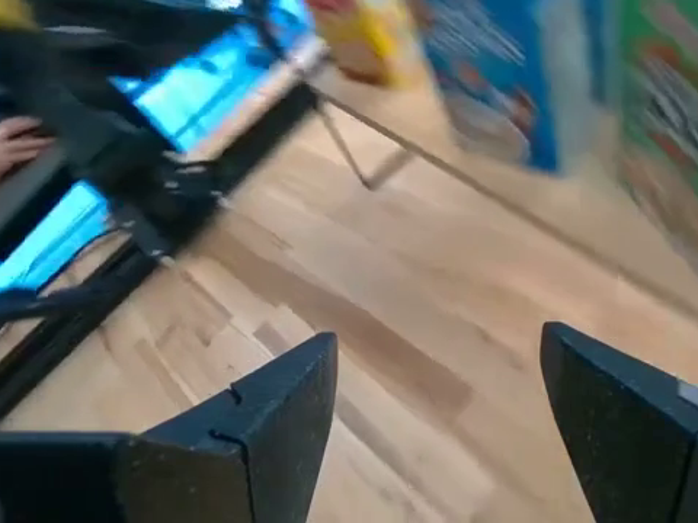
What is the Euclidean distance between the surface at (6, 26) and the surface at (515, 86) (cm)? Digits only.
34.9

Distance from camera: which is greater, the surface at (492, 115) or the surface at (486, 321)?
surface at (486, 321)

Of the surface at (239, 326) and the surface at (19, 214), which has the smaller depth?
surface at (239, 326)

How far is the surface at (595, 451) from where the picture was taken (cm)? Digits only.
7.7

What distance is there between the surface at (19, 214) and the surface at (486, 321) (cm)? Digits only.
80.8

